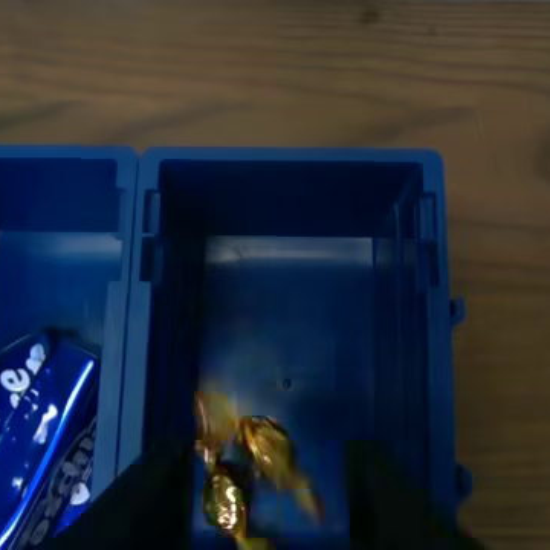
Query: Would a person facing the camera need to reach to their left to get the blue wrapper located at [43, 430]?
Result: No.
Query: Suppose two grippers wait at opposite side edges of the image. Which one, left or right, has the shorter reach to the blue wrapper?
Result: Left.
